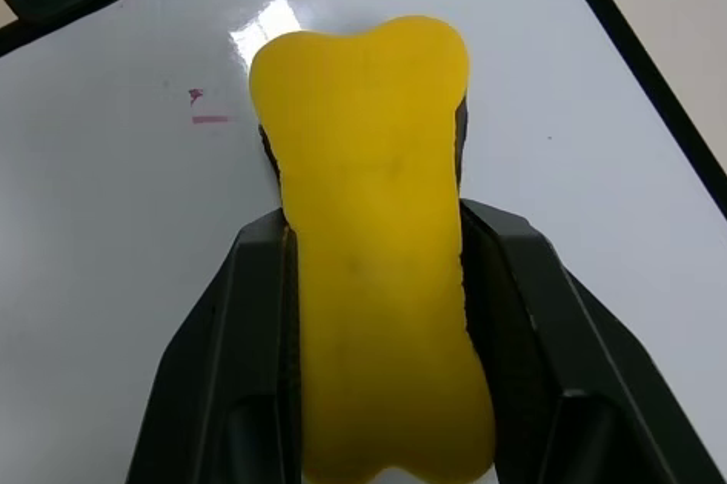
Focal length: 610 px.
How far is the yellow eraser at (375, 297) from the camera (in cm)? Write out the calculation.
Actual size ~ 6.2 cm
Endpoints: (356, 34), (388, 470)
Size in pixels = sqrt((388 - 356)**2 + (470 - 34)**2) = 437 px
Distance from the camera = focal length * actual size / size in pixels = 610 * 6.2 / 437 = 8.7 cm
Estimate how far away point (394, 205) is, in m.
0.086
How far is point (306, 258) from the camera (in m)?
0.084
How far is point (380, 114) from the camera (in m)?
0.091
